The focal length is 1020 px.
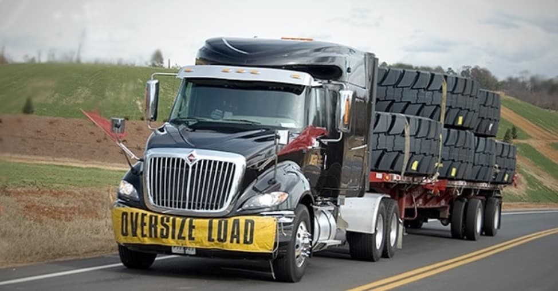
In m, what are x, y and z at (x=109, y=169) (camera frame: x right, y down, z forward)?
(-7.03, 0.99, 42.41)

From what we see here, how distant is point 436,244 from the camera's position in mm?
22172

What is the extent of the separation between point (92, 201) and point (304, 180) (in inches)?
639

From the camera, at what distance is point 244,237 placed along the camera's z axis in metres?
12.2

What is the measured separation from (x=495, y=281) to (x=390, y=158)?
421 centimetres

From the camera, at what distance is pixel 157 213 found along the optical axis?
1245cm

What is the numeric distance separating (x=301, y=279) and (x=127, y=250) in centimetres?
233

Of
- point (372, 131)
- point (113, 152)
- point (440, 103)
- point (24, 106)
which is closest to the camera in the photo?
point (24, 106)

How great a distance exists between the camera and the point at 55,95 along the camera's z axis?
10891 millimetres

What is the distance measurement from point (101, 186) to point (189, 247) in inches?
857

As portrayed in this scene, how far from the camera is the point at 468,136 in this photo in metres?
22.4

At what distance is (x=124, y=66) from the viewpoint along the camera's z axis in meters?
12.6

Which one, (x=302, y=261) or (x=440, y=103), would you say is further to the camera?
(x=440, y=103)

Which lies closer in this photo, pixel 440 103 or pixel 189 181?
pixel 189 181

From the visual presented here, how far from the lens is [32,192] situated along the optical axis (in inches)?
1125

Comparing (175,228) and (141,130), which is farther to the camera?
(141,130)

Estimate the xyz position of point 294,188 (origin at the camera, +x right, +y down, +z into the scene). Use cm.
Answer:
(20, 55, 1294)

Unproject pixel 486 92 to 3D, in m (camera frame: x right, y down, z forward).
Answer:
(4.79, -1.22, 23.53)

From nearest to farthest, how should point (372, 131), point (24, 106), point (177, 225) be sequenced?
point (24, 106) < point (177, 225) < point (372, 131)

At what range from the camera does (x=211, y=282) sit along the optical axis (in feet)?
41.5

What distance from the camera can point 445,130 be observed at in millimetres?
20953

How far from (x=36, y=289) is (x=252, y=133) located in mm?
3654

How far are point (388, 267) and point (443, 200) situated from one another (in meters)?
7.94
